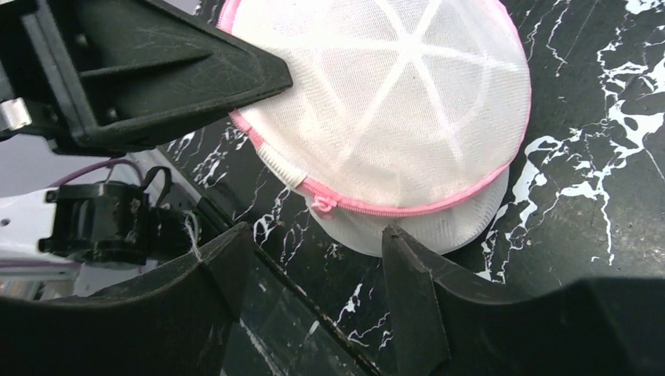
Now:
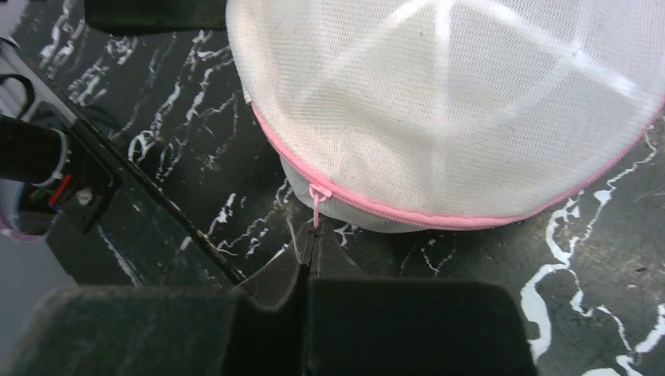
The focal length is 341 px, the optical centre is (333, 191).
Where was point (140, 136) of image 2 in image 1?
[262, 220]
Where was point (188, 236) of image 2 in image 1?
[316, 321]
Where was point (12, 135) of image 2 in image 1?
[161, 225]
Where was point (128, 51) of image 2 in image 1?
[244, 138]
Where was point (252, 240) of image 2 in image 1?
[384, 333]
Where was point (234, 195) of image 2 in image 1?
[360, 285]
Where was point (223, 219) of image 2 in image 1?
[351, 308]
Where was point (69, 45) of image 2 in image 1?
[192, 132]
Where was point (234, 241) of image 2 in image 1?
[365, 332]
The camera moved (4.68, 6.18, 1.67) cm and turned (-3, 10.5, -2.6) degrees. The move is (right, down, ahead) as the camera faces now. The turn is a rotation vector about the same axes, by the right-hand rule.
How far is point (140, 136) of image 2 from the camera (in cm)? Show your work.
Match in image 1: (262, 220)
Lens distortion: small
With the camera's turn undone = (262, 220) rotated by (3, -10.5, 2.6) degrees = (193, 198)
Disparity in y = 198 − 136 = 62 px
Pixels from centre = 198 − 191 = 7 px
Depth = (focal length × move down − pixels from centre × move ahead) / disparity = (341 × 6.18 − 7 × 1.67) / 62 = (2107.38 − 11.69) / 62 = 2095.69 / 62 = 33.8 cm
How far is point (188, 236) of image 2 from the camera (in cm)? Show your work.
Match in image 1: (316, 321)
Lens distortion: small
With the camera's turn undone = (316, 321) rotated by (3, -10.5, 2.6) degrees = (247, 302)
Disparity in y = 302 − 236 = 66 px
Pixels from centre = 302 − 191 = 111 px
Depth = (focal length × move down − pixels from centre × move ahead) / disparity = (341 × 6.18 − 111 × 1.67) / 66 = (2107.38 − 185.37) / 66 = 1922.01 / 66 = 29.1 cm
